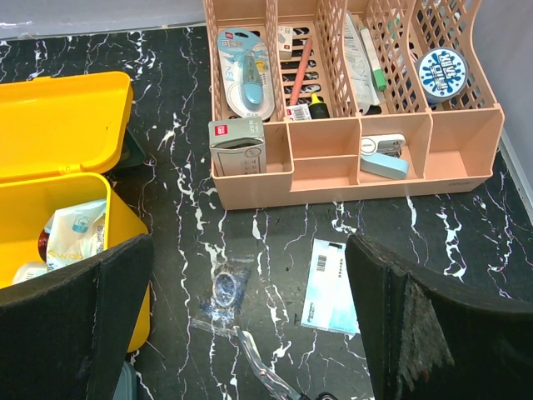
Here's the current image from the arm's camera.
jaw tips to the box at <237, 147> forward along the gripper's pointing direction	6.6 inches.
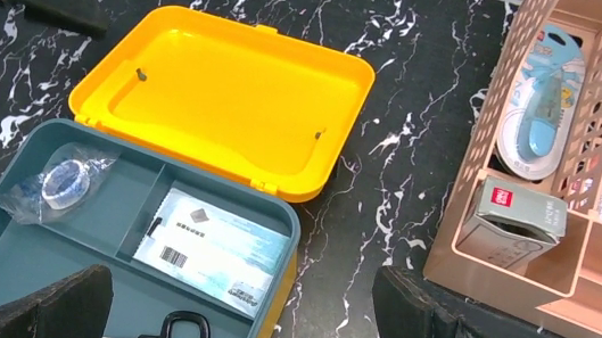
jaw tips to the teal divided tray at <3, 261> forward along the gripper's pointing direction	4.1 inches.
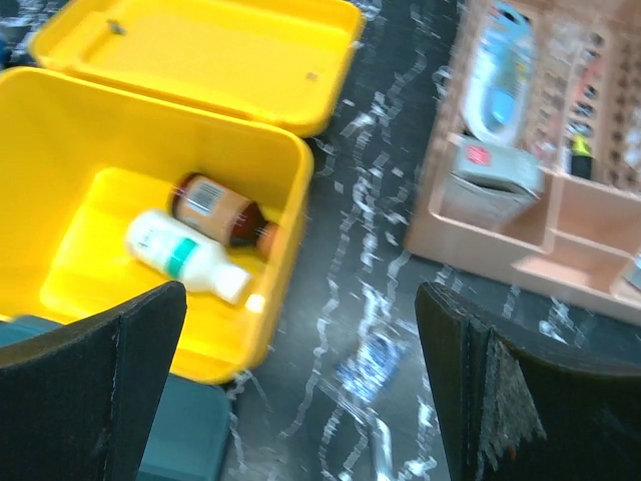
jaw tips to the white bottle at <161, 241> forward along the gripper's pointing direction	4.5 inches.
